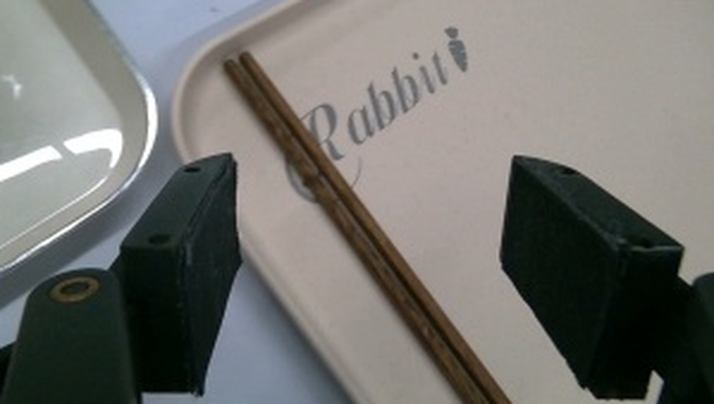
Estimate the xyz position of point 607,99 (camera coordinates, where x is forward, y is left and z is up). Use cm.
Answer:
(25.2, -11.8, 4.9)

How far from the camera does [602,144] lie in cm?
24.4

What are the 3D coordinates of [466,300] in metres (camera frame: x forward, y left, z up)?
(0.197, -0.040, -0.036)

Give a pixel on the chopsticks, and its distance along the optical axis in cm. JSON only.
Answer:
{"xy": [340, 197], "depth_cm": 18.2}

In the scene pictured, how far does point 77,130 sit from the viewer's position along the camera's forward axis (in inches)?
6.10

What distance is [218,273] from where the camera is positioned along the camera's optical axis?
0.290 feet

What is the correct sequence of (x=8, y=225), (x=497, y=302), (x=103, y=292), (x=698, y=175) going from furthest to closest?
(x=698, y=175), (x=497, y=302), (x=8, y=225), (x=103, y=292)

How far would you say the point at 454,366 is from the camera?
0.19m

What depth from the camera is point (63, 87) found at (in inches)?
6.11

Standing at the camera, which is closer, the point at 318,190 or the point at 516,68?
the point at 318,190

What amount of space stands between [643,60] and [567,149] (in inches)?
3.08

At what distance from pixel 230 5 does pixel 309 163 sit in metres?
0.07

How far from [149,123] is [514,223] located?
0.11m

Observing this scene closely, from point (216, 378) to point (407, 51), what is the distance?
141 millimetres

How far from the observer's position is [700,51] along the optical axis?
289mm

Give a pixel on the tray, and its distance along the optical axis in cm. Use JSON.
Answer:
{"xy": [588, 56], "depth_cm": 25.3}

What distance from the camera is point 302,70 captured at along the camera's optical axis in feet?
0.62

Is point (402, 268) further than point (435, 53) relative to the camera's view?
No

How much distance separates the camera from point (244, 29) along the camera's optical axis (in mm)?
171
